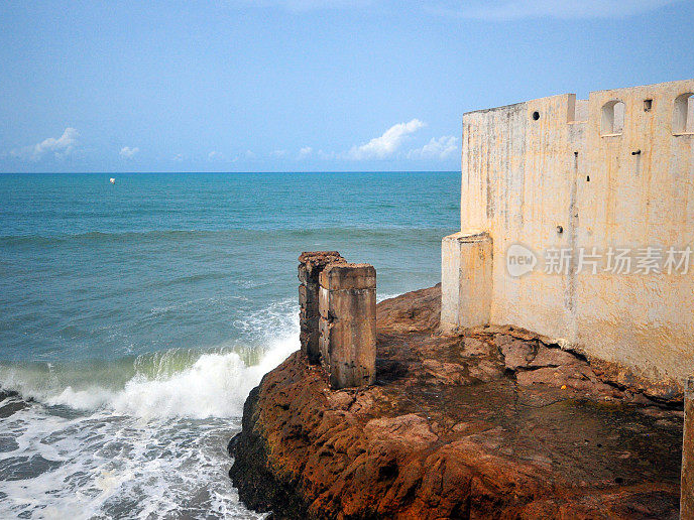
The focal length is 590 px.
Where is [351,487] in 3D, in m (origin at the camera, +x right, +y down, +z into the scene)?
(0.05, 2.69, 6.97)

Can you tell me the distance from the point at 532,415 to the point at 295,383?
143 inches

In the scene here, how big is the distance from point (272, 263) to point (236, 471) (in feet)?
59.7

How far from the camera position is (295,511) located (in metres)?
7.72

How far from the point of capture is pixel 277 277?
24025mm

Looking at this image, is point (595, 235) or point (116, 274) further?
point (116, 274)

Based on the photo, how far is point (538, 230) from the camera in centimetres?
1039

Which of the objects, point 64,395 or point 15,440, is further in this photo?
point 64,395

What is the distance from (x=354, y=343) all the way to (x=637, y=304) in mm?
4219

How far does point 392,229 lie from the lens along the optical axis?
40.0 m

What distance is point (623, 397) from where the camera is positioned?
8580 millimetres

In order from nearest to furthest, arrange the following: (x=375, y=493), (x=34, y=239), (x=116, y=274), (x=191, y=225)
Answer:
(x=375, y=493)
(x=116, y=274)
(x=34, y=239)
(x=191, y=225)

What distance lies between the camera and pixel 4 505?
352 inches

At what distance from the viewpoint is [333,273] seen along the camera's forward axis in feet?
28.1

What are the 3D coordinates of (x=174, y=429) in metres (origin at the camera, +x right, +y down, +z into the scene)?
(-3.47, 3.41, 11.66)

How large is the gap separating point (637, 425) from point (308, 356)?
4.88 m

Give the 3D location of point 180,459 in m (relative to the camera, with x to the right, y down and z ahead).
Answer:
(-2.96, 3.53, 10.31)

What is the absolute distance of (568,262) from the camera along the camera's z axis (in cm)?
989

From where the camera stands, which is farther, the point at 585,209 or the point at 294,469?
the point at 585,209

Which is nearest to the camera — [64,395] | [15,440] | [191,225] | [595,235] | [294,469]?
[294,469]

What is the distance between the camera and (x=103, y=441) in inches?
437

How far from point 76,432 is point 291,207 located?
5149cm

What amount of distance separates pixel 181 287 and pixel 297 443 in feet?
49.6
